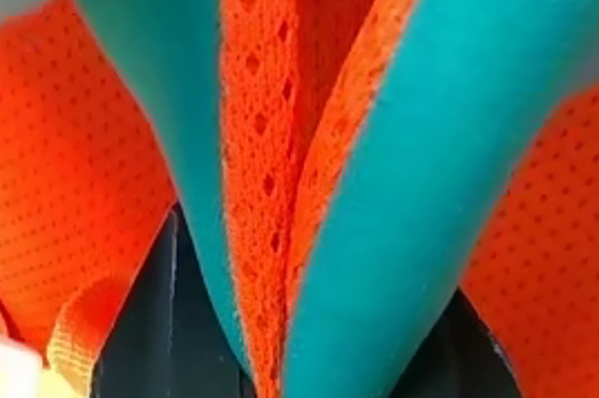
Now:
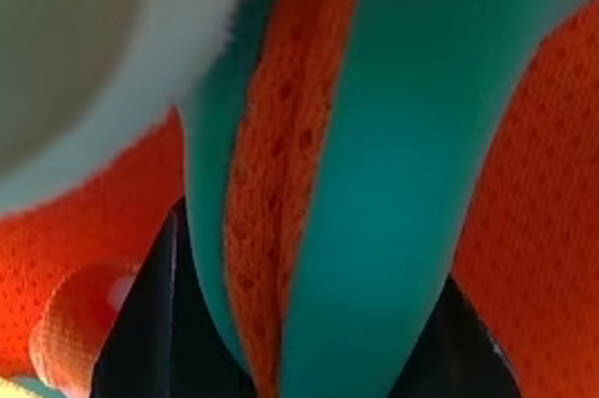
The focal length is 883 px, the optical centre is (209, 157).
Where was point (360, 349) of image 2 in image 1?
moved
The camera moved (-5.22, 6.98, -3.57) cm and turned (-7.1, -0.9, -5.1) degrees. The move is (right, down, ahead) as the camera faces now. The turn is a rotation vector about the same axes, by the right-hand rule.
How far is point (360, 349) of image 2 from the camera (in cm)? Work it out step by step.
Match in image 1: it moved, so can't triangulate
Depth ≈ 8.2 cm
